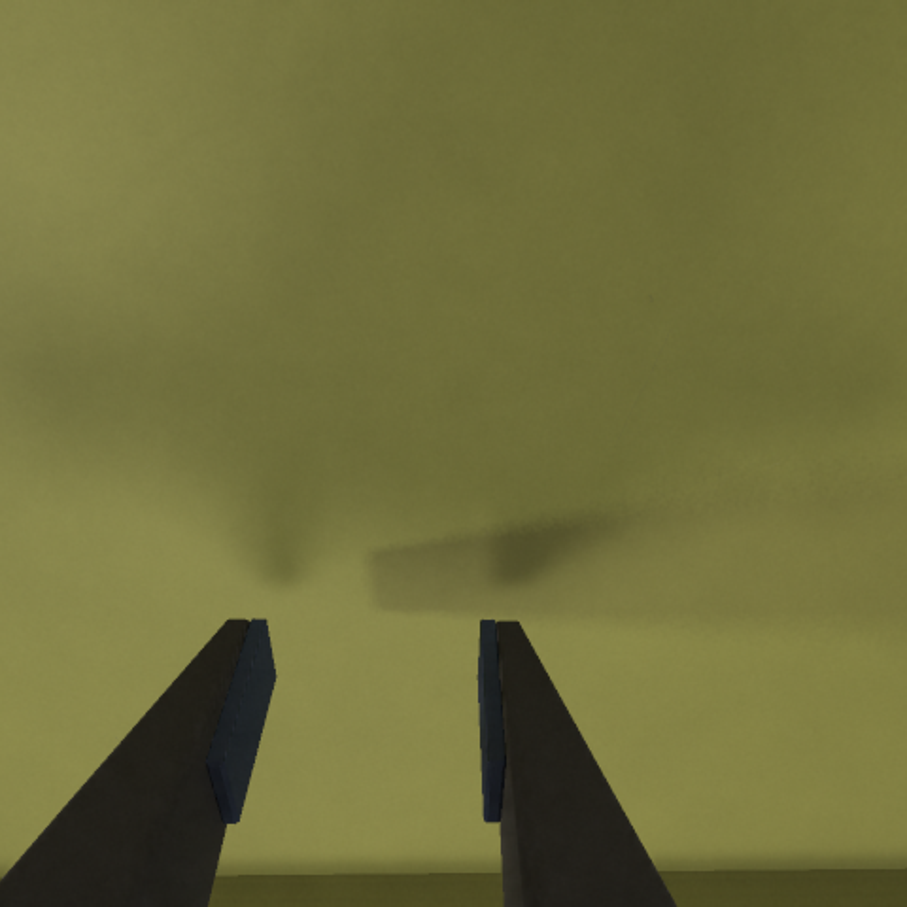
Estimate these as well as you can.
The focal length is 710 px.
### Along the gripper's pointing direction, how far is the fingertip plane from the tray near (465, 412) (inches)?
~0.5in

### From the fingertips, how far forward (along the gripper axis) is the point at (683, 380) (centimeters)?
~1.2cm

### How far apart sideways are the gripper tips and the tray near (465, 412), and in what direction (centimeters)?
Right: 1.4cm

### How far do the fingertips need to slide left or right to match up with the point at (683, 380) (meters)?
Right: 0.044m

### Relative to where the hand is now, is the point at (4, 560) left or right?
Left

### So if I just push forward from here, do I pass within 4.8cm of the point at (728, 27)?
No

